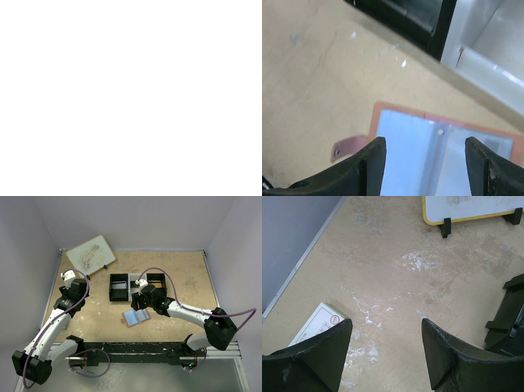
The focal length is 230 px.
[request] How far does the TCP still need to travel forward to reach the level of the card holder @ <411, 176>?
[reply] ~2.0 centimetres
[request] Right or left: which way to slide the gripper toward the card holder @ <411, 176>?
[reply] left
